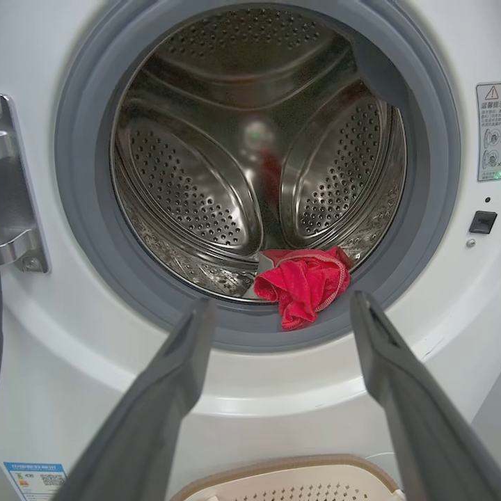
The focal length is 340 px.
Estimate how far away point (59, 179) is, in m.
0.25
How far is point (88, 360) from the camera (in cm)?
32.0
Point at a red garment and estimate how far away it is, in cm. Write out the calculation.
Position in the image: (307, 279)
Opposite edges: (255, 291), (346, 287)
Size in the image = sqrt((346 - 255)**2 + (291 - 287)**2) = 91 px
Actual size ~ 9.7 cm
Depth = focal length * actual size / size in the image = 340 * 9.7 / 91 = 36.2 cm
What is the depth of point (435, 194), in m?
0.29
